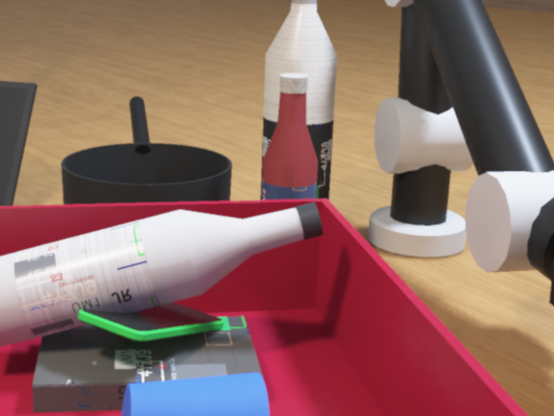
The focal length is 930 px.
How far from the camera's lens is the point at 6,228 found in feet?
2.88

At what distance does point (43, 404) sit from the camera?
2.422ft

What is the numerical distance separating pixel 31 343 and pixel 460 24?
553 mm

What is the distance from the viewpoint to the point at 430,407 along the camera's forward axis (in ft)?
2.18

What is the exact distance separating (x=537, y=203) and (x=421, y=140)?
0.949 ft

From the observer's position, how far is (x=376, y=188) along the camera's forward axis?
4.726 ft

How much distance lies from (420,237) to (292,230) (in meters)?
0.37

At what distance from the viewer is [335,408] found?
0.77 metres

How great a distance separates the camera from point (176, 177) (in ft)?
3.88

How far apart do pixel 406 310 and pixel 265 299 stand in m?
0.27

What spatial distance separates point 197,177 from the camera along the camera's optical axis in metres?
1.17

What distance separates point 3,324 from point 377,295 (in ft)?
1.02

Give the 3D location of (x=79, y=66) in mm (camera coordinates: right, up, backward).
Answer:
(-547, 393, -2537)

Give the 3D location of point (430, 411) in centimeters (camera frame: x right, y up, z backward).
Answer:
(10.8, -14.4, -66.4)

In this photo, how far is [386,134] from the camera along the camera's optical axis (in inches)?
45.02

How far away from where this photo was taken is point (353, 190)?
1425 mm

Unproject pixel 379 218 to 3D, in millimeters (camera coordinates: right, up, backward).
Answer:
(129, -14, -1173)
